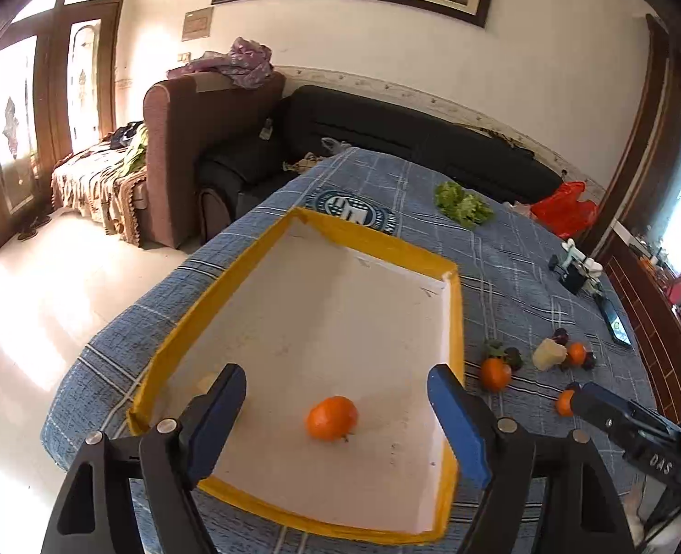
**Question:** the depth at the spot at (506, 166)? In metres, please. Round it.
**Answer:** The spot at (506, 166) sits about 1.30 m away.

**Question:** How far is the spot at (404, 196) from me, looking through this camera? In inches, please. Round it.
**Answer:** Approximately 22 in.

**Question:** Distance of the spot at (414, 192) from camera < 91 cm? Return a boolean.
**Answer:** true

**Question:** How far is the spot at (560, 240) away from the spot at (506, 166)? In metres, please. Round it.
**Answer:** Best guess: 0.88 m.

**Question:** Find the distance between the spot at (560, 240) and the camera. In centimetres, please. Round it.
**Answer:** Its depth is about 64 cm.

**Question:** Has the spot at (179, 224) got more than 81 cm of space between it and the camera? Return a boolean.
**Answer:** true

